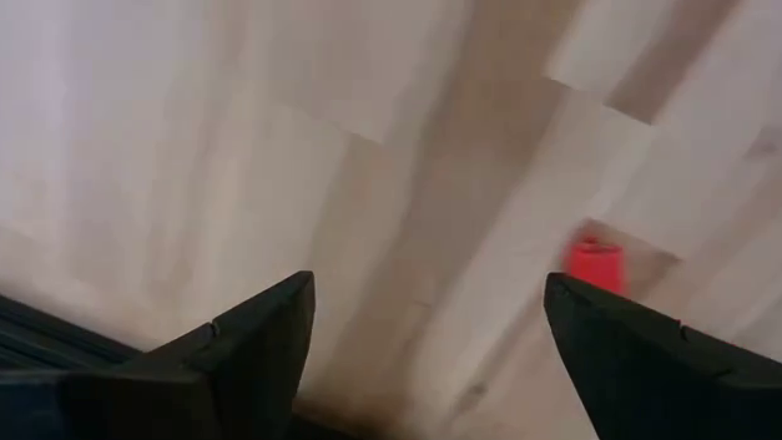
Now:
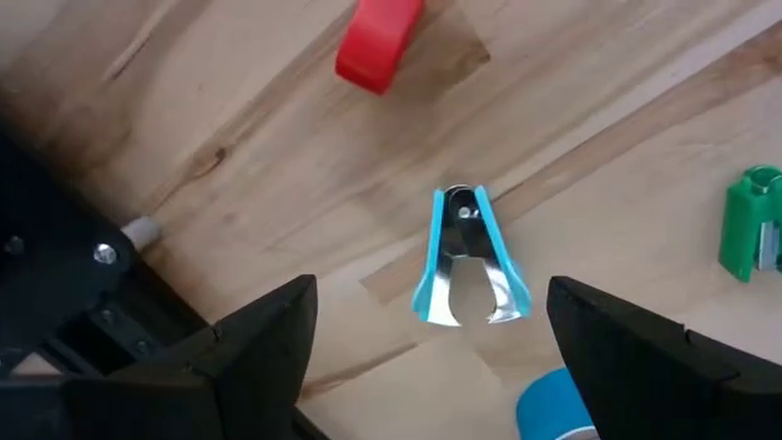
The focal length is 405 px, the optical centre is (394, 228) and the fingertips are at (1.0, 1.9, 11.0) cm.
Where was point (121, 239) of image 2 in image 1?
out of view
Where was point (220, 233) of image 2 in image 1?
[494, 438]
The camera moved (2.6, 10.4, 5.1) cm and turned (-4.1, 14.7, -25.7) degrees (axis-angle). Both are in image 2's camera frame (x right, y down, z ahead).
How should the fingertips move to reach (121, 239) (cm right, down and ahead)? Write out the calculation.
In image 1: out of view, so can't triangulate
Depth by eye ~ 17.1 cm
Right of the camera ~ -11.7 cm
Down from the camera ~ 0.5 cm
Offset = (right, down, depth) - fingertips = (-11.7, 0.5, 17.1) - (1.0, 1.9, 11.0) = (-12.7, -1.4, 6.1) cm
Between the fingers? no
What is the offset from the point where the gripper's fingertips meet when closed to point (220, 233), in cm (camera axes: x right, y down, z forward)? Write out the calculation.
In image 1: (494, 438)
Lens distortion: small
With the camera's turn undone = (494, 438) rotated by (4.1, -14.7, 25.7) degrees = (300, 402)
Parallax in y = 402 - 233 = 169 px
Pixels from centre = 402 - 228 = 174 px
Depth = (focal length * move down - pixels from centre * move ahead) / parallax = (405 * 10.4 - 174 * 5.1) / 169 = (4212 - 887.4) / 169 = 3324.6 / 169 = 19.7 cm
Right of the camera = (x - centre x) * depth / focal length = (220 - 394) * 19.7 / 405 = -8.5 cm
Down from the camera = (y - centre y) * depth / focal length = (233 - 228) * 19.7 / 405 = 0.2 cm
Offset = (right, down, depth) - fingertips = (-8.5, 0.2, 19.7) - (1.0, 1.9, 11.0) = (-9.5, -1.7, 8.7) cm
Between the fingers? no
